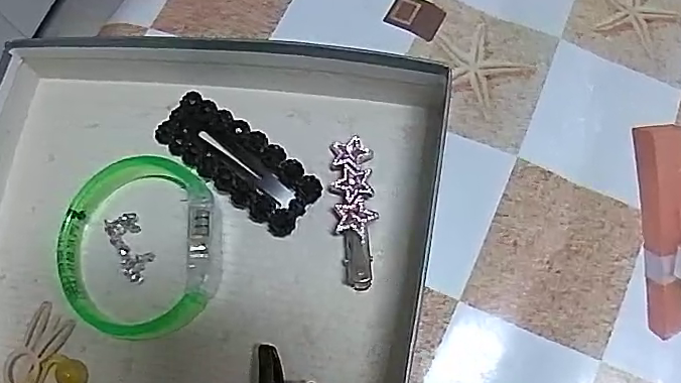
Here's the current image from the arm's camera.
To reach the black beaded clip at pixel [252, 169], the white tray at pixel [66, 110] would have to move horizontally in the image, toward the right.
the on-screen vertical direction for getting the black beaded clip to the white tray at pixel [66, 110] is up
